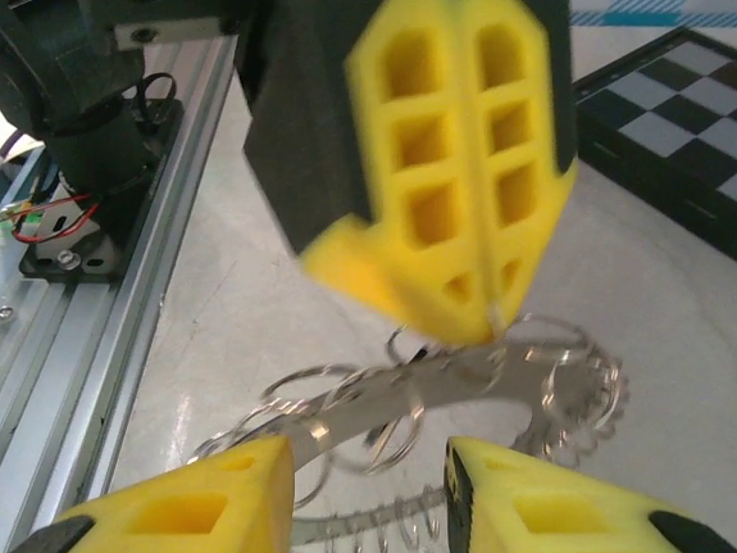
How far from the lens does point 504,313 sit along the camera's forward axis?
3.75 inches

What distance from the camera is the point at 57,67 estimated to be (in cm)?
27.7

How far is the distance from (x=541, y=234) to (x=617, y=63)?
1.372ft

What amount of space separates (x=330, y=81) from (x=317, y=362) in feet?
0.806

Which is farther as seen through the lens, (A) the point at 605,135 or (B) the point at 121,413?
(A) the point at 605,135

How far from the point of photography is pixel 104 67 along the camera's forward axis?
0.971ft

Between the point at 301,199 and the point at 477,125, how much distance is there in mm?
33

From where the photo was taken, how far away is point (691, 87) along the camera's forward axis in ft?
1.347

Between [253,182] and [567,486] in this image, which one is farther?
[253,182]

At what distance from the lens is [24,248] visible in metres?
0.353

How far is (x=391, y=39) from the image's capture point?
0.247 feet

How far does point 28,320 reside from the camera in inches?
12.53

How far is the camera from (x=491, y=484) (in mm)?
72

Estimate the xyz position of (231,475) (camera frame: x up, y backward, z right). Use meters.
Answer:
(-0.030, -0.075, -0.021)

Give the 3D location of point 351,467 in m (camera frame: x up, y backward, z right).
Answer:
(-0.101, -0.266, -0.009)

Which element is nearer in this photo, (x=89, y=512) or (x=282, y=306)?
(x=89, y=512)

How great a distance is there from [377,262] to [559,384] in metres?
0.066

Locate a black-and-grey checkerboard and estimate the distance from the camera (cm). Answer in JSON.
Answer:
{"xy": [708, 144], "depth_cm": 36.7}

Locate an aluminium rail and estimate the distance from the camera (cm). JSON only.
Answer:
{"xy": [112, 298], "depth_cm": 33.1}
